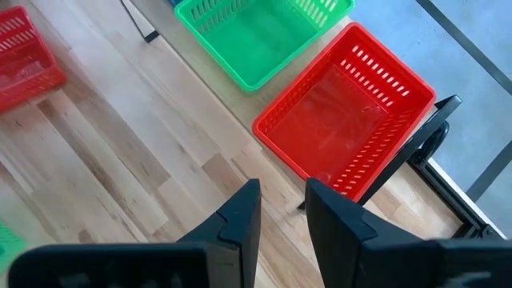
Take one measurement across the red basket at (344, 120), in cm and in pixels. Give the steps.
Physical size ≈ 11.7 cm
Edges: (300, 74), (393, 156)
Size in pixels = √((393 - 300)² + (156 - 74)²) = 124 px
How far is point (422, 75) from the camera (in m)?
1.504
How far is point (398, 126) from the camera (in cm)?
27.1
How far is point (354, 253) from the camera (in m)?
0.064
